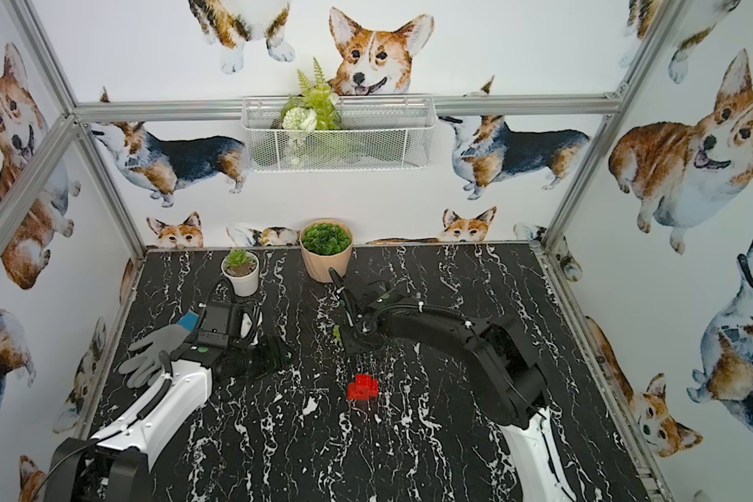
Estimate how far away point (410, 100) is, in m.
0.95
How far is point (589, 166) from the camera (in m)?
1.06
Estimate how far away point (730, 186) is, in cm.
73.4
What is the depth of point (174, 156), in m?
1.05
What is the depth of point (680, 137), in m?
0.83
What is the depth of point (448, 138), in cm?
102.2
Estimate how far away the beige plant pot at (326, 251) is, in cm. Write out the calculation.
Actual size ≈ 13.1 cm
Edges: (299, 251), (352, 251)
Size in pixels = 352 - 299 = 53 px
Focal length ≈ 430 px
Depth = focal length * actual size / size in pixels = 430 * 13.1 / 53 = 106.3 cm
